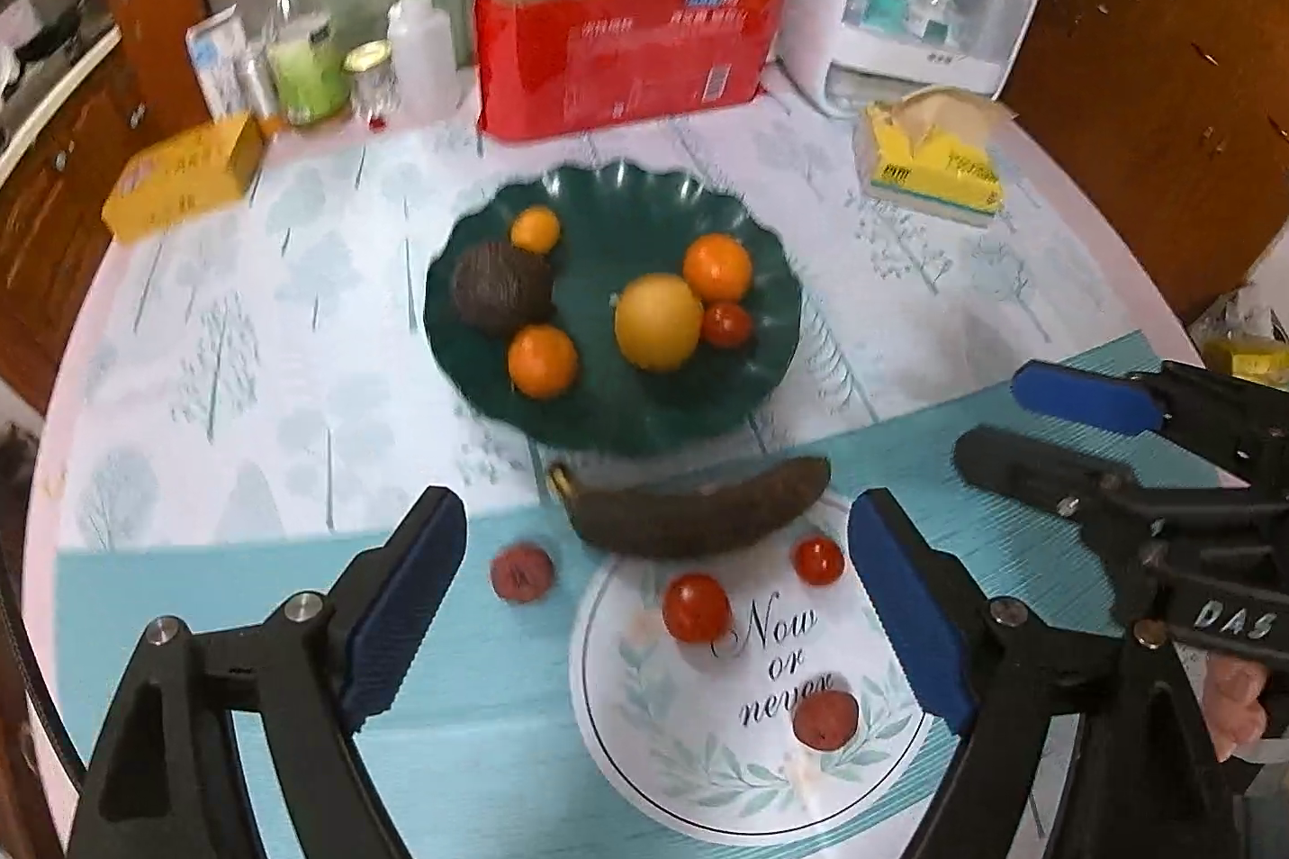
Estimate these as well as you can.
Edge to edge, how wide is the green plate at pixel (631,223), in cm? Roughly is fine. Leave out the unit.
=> 24
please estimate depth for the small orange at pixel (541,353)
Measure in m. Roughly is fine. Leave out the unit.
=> 0.30
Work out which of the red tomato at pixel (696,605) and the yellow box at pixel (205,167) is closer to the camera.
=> red tomato
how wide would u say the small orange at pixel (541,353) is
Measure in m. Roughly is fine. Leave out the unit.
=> 0.04
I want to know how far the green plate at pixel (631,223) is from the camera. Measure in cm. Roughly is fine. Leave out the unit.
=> 40
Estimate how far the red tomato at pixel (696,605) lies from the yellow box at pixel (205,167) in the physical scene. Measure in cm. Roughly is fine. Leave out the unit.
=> 54
